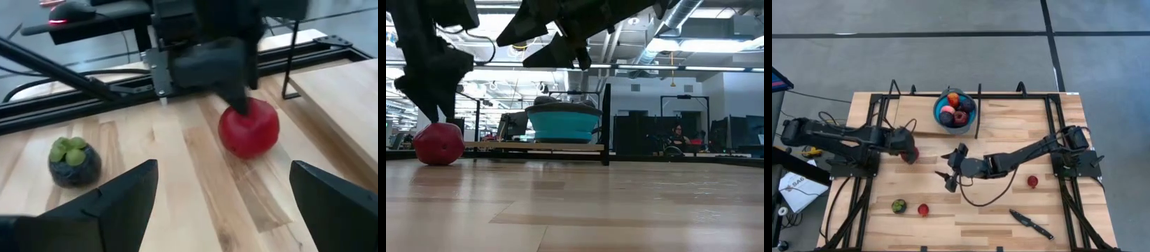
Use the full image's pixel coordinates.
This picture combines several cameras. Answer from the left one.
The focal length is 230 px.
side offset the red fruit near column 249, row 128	right 2 inches
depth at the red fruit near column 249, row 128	11 inches
